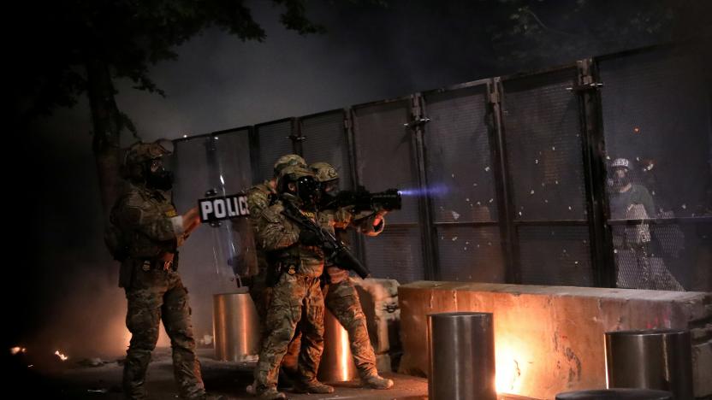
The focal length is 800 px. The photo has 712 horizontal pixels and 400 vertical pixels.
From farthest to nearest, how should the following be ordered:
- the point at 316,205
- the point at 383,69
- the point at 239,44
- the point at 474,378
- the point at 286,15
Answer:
1. the point at 383,69
2. the point at 239,44
3. the point at 286,15
4. the point at 316,205
5. the point at 474,378

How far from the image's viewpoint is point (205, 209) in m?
7.29

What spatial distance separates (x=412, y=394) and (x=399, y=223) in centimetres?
253

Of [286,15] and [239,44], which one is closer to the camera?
[286,15]

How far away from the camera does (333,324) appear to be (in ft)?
28.6

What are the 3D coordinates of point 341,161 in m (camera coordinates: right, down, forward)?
(-0.18, -0.51, 10.46)

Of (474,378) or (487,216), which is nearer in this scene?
(474,378)

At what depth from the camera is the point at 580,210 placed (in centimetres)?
784

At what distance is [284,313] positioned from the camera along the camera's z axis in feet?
25.1

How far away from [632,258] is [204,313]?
23.8 ft

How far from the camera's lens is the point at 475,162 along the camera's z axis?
880cm

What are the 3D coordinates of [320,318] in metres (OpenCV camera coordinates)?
(-0.36, 1.19, 8.05)

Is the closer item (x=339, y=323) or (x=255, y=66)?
(x=339, y=323)

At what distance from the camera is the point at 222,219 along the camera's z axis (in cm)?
740

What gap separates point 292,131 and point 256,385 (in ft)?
14.5

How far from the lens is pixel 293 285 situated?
7.71 m

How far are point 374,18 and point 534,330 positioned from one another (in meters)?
16.8

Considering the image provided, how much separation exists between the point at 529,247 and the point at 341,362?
7.83ft

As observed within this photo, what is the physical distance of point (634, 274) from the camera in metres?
7.46

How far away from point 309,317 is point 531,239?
95.7 inches

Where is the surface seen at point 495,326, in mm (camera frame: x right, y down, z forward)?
(1343, 1212, 7699)

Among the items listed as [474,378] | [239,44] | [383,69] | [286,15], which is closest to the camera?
[474,378]

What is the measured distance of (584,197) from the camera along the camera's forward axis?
7.79m
